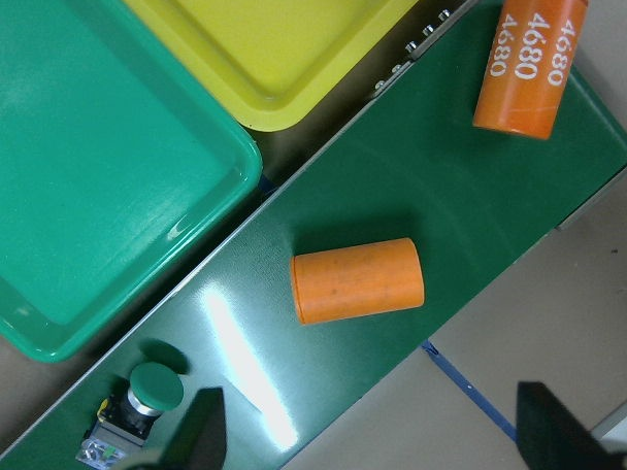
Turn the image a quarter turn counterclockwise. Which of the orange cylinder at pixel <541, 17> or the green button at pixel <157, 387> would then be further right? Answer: the green button
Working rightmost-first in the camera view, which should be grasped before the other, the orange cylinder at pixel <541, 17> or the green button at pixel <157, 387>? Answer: the orange cylinder
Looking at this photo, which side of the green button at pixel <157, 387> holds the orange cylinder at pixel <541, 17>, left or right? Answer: right
